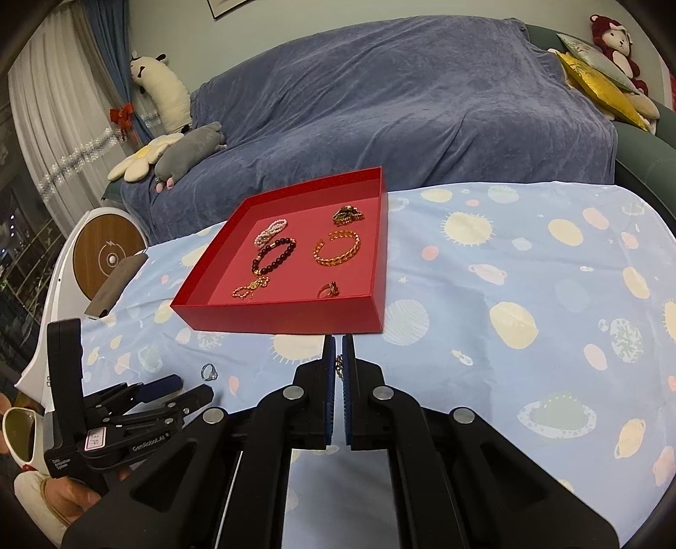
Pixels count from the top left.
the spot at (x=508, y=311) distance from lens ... 191 mm.
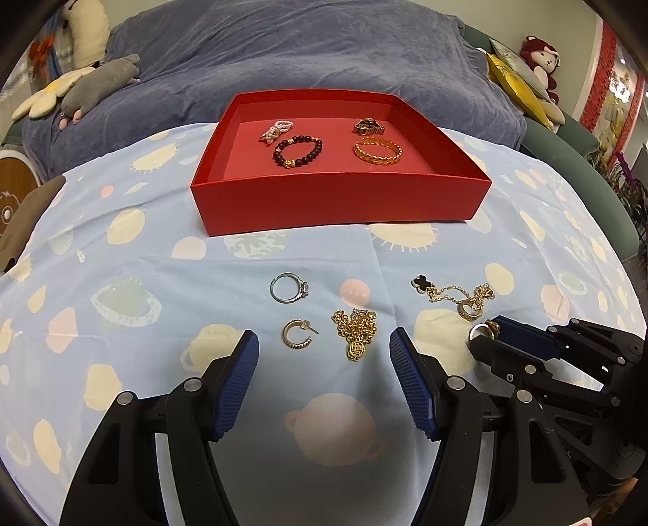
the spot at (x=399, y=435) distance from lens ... 110 mm.
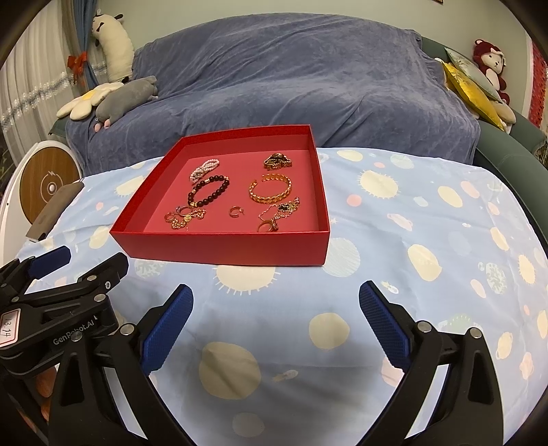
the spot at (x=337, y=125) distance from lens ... 697 mm.
